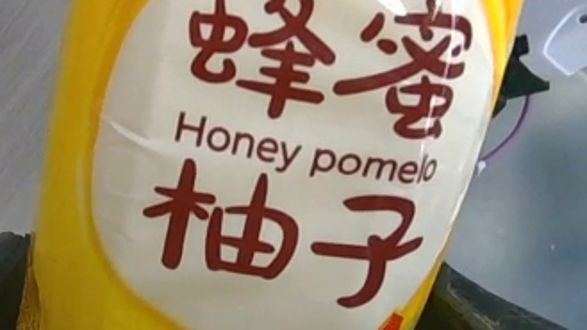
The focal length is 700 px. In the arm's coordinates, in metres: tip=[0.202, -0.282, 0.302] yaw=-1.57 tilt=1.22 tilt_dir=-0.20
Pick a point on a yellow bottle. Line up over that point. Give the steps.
Yellow bottle: at (275, 179)
Spot straight below the gripper: (207, 248)
Offset right in the picture: about -0.021 m, ignoring height (the point only appears right of the landing spot because of the viewpoint)
Offset up in the picture: about -0.002 m
Picture right, in the arm's axes = (cos(yaw), sin(yaw)) = (cos(-1.57), sin(-1.57)) = (0.001, -1.000)
Picture up, in the arm's axes = (-sin(yaw), cos(yaw)) = (1.000, 0.001)
Move = offset right * picture right + offset up * picture up = -0.021 * (0.001, -1.000) + (-0.002) * (1.000, 0.001) = (-0.002, 0.021) m
New position = tip + move = (0.202, -0.282) + (-0.002, 0.021) = (0.200, -0.261) m
Length of the move = sqrt((-0.002)^2 + 0.021^2) = 0.021 m
Lined up already (within 0.02 m)? 0.021 >= 0.02, so no
